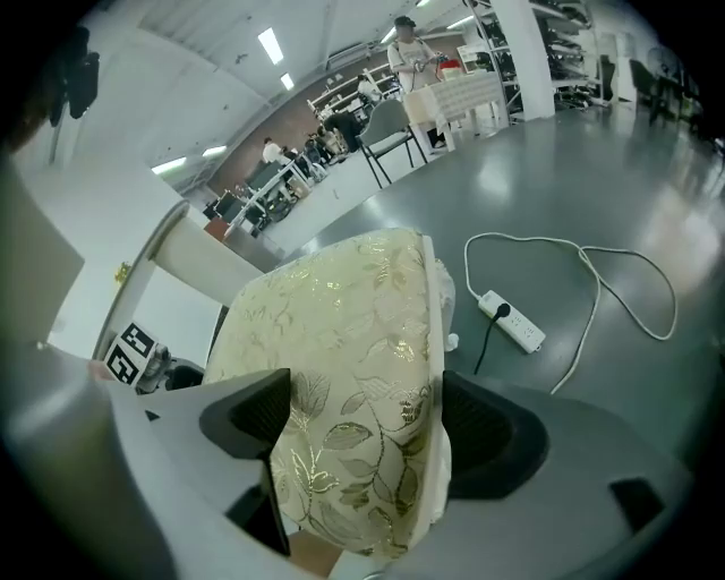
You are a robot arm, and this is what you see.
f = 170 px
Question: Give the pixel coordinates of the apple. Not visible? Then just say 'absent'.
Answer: absent

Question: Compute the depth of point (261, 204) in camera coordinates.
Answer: ~10.0 ft

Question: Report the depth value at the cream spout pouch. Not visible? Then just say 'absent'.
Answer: absent

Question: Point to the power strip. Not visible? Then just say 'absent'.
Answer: (512, 320)

